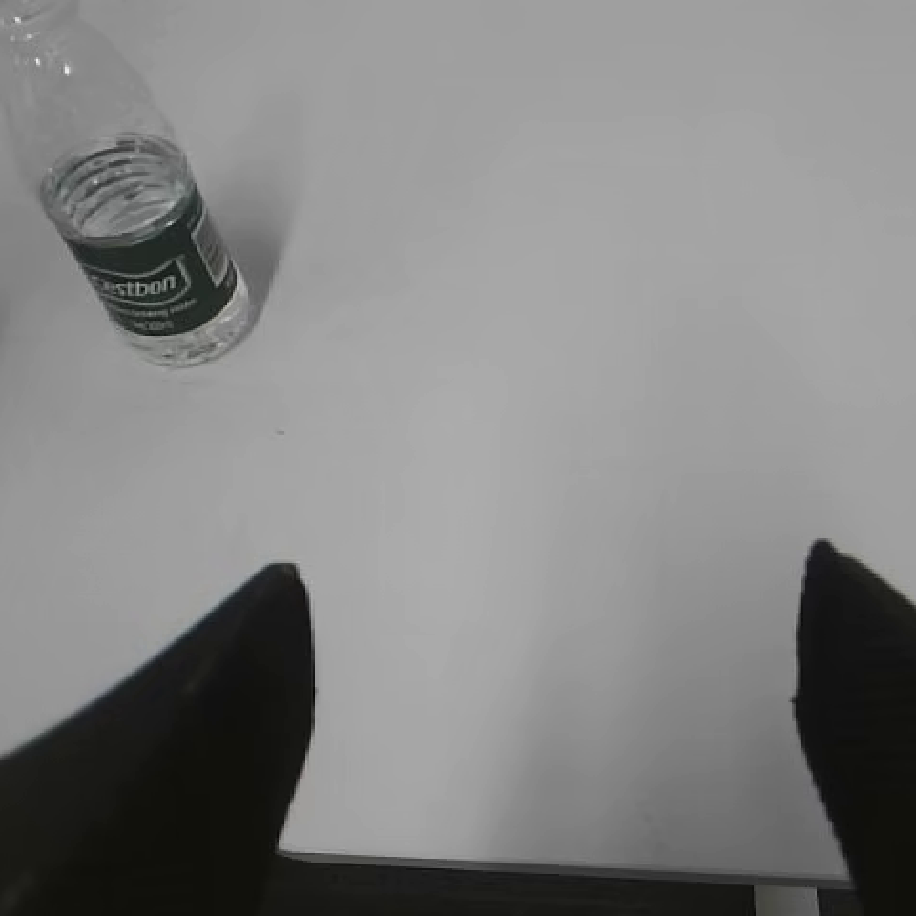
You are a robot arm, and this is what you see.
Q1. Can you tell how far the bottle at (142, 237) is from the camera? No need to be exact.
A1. 36 cm

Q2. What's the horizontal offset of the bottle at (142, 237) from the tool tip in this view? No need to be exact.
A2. left: 15 cm

